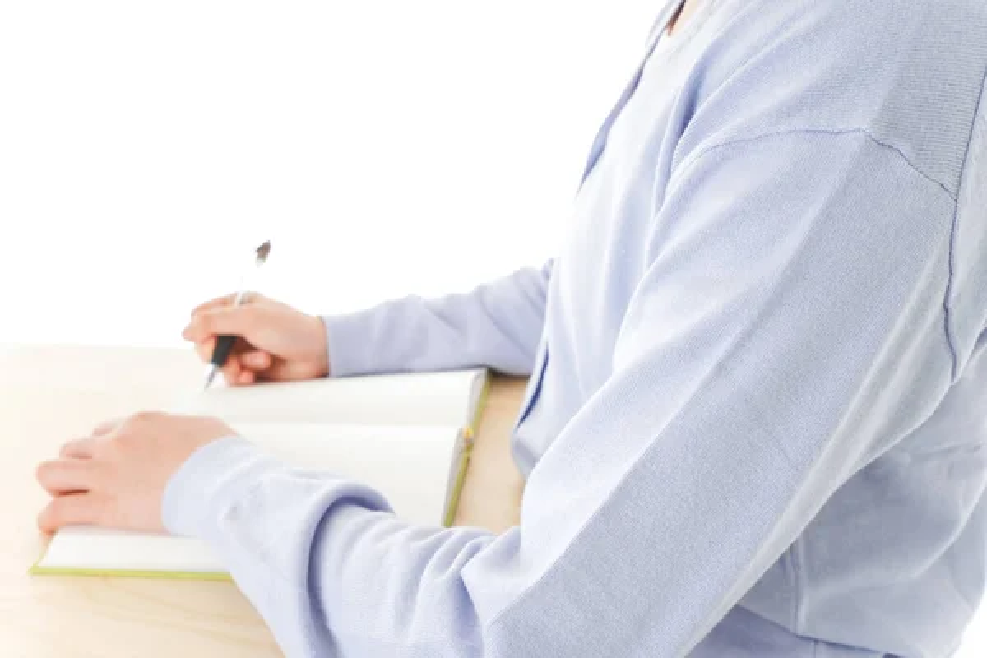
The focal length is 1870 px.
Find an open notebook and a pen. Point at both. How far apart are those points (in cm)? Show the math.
Open notebook: pixel (315, 436), depth ≈ 127.5 cm
Pen: pixel (240, 298), depth ≈ 144.7 cm
Offset across the image ≈ 12.2 cm
Depth offset = 144.7 − 127.5 = 17.2 cm
Total distance = √(offset across the image² + depth offset²) = √(12.2² + 17.2²) = 21.1 cm
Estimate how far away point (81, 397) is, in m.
1.39
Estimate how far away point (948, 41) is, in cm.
94.8
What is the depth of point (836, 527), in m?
1.06
